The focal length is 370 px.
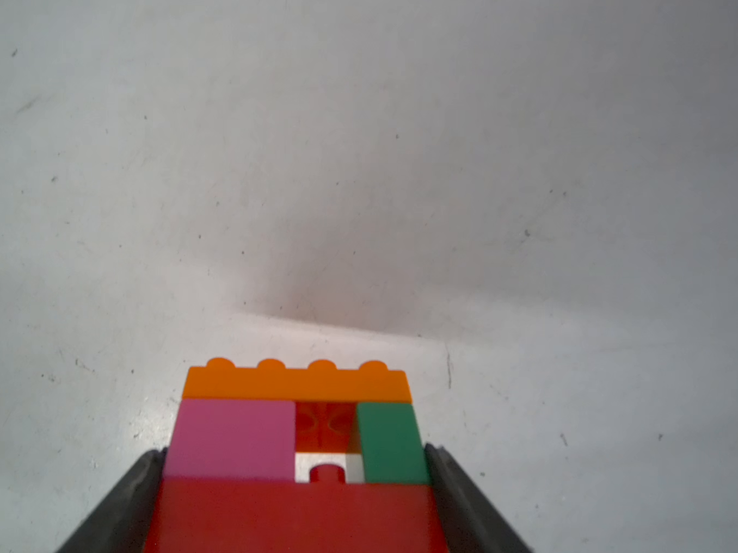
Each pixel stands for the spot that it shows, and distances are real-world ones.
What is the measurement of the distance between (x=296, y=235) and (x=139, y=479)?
0.324ft

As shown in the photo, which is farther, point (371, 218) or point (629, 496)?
point (629, 496)

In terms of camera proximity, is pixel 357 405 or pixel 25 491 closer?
pixel 357 405

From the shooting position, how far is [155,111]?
0.454ft

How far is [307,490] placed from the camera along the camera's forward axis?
8.7 cm

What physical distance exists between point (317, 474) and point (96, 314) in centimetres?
12.6

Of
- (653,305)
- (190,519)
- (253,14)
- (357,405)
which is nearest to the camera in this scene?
(190,519)

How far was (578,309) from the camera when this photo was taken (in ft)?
0.542

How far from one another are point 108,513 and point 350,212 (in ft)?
0.389

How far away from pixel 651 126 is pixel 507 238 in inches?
2.46

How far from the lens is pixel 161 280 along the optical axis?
14.8cm

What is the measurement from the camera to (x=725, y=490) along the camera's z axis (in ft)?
0.591

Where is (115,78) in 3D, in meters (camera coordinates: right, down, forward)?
(-0.107, -0.079, 0.135)

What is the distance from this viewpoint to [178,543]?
73mm

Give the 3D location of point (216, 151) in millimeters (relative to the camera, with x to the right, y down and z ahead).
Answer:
(-64, -49, 143)

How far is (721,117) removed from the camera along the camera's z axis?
160 millimetres

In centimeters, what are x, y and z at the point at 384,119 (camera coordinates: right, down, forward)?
(0.5, -5.9, 14.8)

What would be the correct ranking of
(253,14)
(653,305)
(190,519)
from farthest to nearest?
1. (653,305)
2. (253,14)
3. (190,519)

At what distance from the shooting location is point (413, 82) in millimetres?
148

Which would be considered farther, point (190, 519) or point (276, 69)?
point (276, 69)

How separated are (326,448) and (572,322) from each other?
11.1 centimetres

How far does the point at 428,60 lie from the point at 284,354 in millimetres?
126

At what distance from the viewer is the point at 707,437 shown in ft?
0.579
